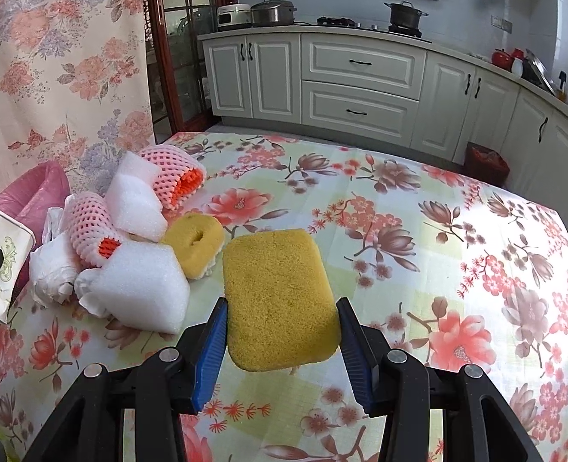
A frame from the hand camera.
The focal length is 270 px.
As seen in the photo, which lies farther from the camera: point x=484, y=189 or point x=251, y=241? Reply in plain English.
It would be point x=484, y=189.
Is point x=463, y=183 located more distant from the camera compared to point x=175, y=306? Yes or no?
yes
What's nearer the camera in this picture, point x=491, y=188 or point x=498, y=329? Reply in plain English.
Point x=498, y=329 sits closer.
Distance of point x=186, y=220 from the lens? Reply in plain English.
About 0.264 m.
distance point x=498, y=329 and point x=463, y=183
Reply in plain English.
Roughly 0.248 m in a straight line.
